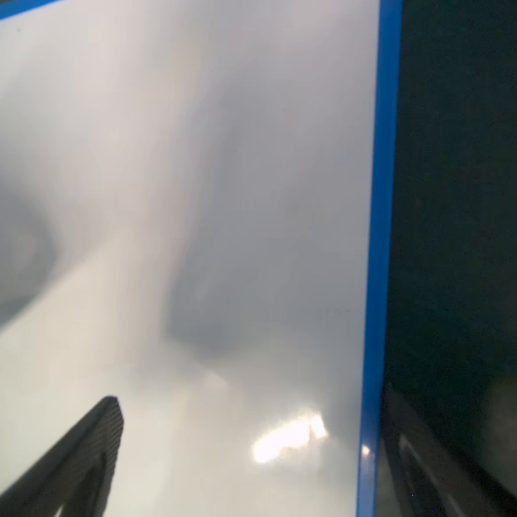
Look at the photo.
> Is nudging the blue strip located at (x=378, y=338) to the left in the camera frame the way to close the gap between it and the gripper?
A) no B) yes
B)
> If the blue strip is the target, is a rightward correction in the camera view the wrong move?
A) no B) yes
A)
